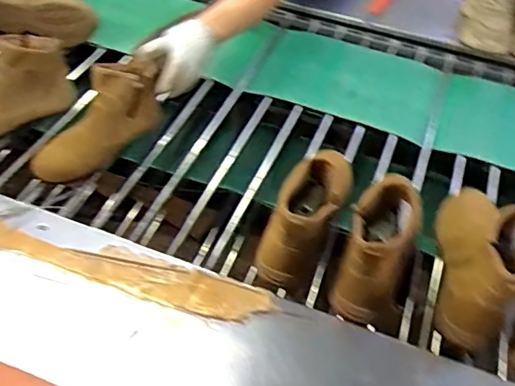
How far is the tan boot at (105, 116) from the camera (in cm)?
88.9
